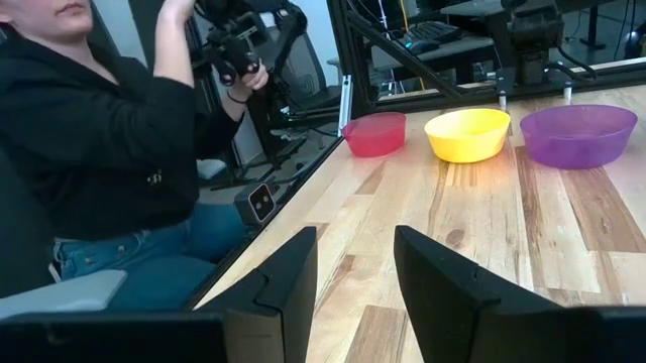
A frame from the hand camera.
Should the gripper move right or left so that it ends up closer to the purple bowl at (581, 144)?
a: left
b: right
Answer:
b
Is the purple bowl at (581, 144) on the right-hand or left-hand side of the yellow bowl at (478, 141) in this picture?
a: left
b: right
Answer:
b
Advancing 250 mm: do the gripper fingertips pass the yellow bowl at (478, 141)?
a: No
b: Yes
Answer:
a
